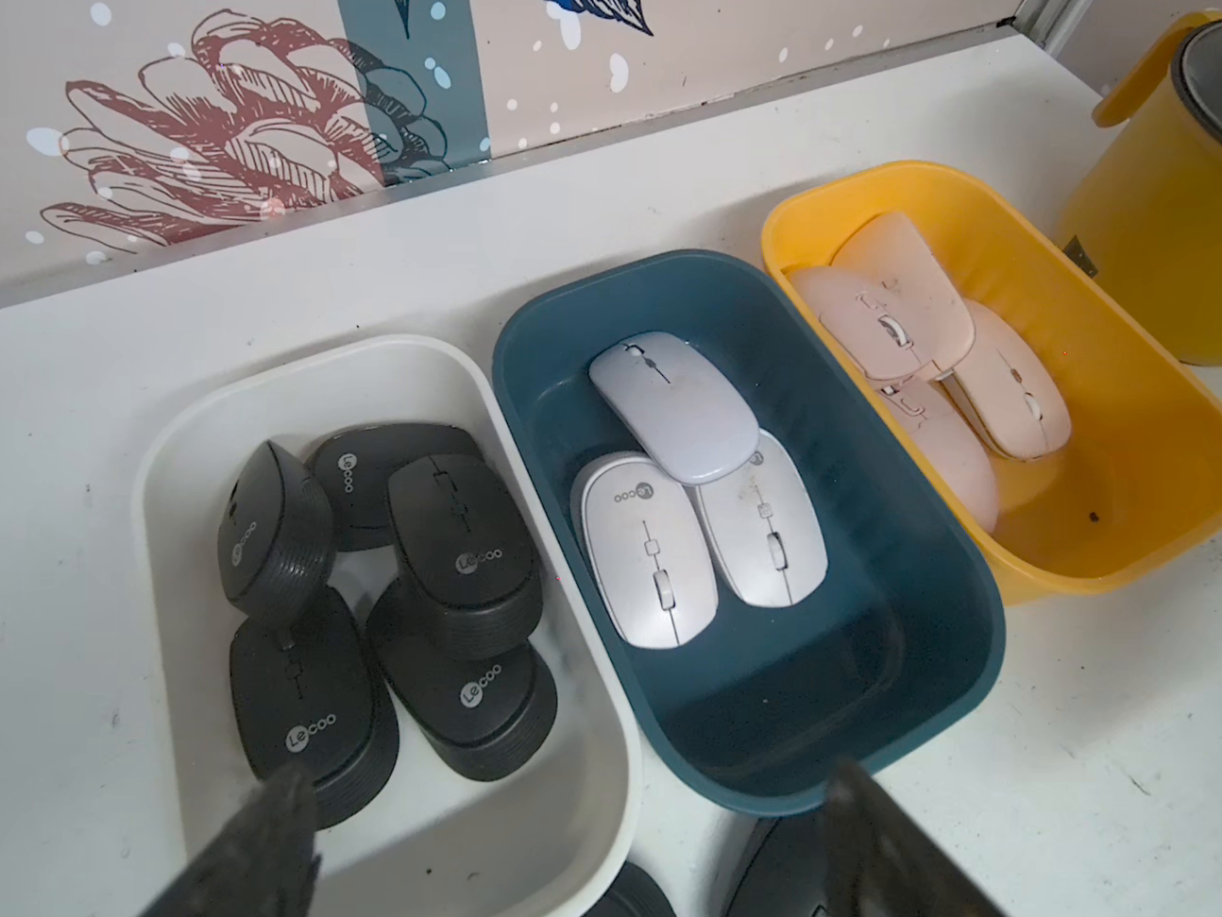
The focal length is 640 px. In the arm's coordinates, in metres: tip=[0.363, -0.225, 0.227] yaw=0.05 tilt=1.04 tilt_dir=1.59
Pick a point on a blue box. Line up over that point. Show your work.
Blue box: pixel (789, 708)
Where the gripper would land: (544, 840)
Offset right in the image: about 0.115 m
Offset up in the image: about 0.049 m
Image right, in the arm's axes = (cos(yaw), sin(yaw)) = (cos(0.05), sin(0.05)) = (0.999, 0.050)
Image up, in the arm's axes = (-sin(yaw), cos(yaw)) = (-0.050, 0.999)
Move = offset right * image right + offset up * image up = 0.115 * (0.999, 0.050) + 0.049 * (-0.050, 0.999) = (0.112, 0.055) m
Goal = tip + move = (0.363, -0.225) + (0.112, 0.055) = (0.475, -0.170) m
Length of the move = sqrt(0.112^2 + 0.055^2) = 0.125 m
Lined up before moving (within 0.02 m)? 0.125 >= 0.02, so no
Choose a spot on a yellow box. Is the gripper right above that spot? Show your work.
Yellow box: pixel (1132, 512)
Where the gripper would land: (544, 840)
Offset right in the image: about 0.321 m
Offset up in the image: about 0.142 m
Image right, in the arm's axes = (cos(yaw), sin(yaw)) = (cos(0.05), sin(0.05)) = (0.999, 0.050)
Image up, in the arm's axes = (-sin(yaw), cos(yaw)) = (-0.050, 0.999)
Move = offset right * image right + offset up * image up = 0.321 * (0.999, 0.050) + 0.142 * (-0.050, 0.999) = (0.314, 0.158) m
Goal = tip + move = (0.363, -0.225) + (0.314, 0.158) = (0.677, -0.067) m
Length of the move = sqrt(0.314^2 + 0.158^2) = 0.352 m
Lined up (within 0.02 m)? 0.352 >= 0.02, so no
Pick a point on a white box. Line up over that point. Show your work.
White box: pixel (154, 483)
Where the gripper would land: (544, 840)
Offset right in the image: about -0.176 m
Offset up in the image: about 0.127 m
Image right, in the arm's axes = (cos(yaw), sin(yaw)) = (cos(0.05), sin(0.05)) = (0.999, 0.050)
Image up, in the arm's axes = (-sin(yaw), cos(yaw)) = (-0.050, 0.999)
Move = offset right * image right + offset up * image up = -0.176 * (0.999, 0.050) + 0.127 * (-0.050, 0.999) = (-0.182, 0.118) m
Goal = tip + move = (0.363, -0.225) + (-0.182, 0.118) = (0.181, -0.107) m
Length of the move = sqrt((-0.182)^2 + 0.118^2) = 0.217 m
Lined up before moving (within 0.02 m)? 0.217 >= 0.02, so no
